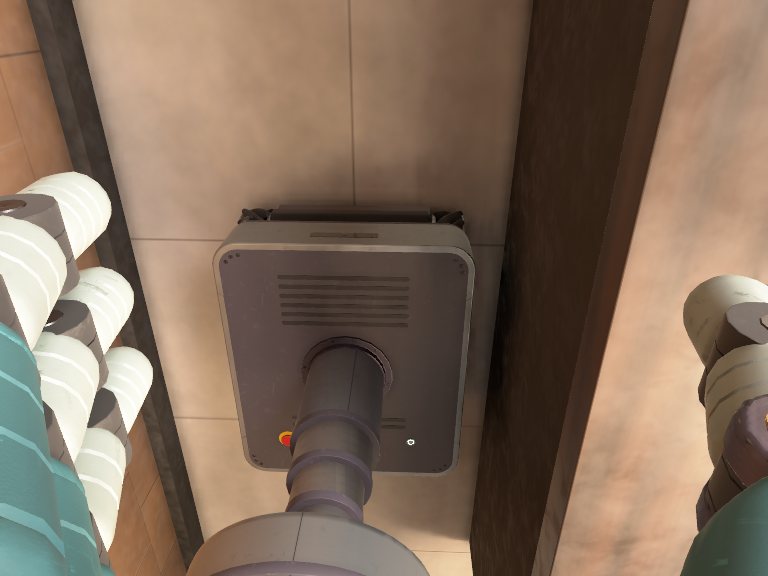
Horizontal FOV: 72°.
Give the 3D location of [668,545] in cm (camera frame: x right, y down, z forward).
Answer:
(31.3, 28.3, 58.5)

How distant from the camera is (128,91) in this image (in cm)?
119.6

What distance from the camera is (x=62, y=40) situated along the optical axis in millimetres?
1085

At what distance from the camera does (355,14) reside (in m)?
1.104

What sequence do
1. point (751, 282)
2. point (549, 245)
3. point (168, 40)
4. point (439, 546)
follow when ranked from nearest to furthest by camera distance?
1. point (751, 282)
2. point (549, 245)
3. point (168, 40)
4. point (439, 546)

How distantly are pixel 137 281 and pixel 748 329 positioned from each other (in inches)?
57.76

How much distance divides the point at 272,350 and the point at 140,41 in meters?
0.724

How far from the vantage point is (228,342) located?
1171mm

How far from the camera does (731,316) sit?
164 mm

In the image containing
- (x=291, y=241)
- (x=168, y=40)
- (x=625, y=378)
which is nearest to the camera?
(x=625, y=378)

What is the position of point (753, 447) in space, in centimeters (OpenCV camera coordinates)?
(7.9, 3.4, 11.4)

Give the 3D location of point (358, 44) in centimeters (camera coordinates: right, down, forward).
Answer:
(-5.4, -51.7, 113.1)

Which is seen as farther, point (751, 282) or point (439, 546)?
point (439, 546)

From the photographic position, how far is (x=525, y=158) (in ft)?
3.674

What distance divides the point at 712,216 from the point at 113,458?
42.5 centimetres

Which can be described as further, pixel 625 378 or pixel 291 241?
pixel 291 241

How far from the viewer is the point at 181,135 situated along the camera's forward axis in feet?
4.062

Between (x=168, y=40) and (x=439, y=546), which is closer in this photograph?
(x=168, y=40)

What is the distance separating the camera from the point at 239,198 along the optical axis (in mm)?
1306

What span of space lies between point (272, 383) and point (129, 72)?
761mm

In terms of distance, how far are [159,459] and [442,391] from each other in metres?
0.955

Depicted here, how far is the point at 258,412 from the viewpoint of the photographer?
4.143ft

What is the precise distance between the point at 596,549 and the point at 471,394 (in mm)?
973
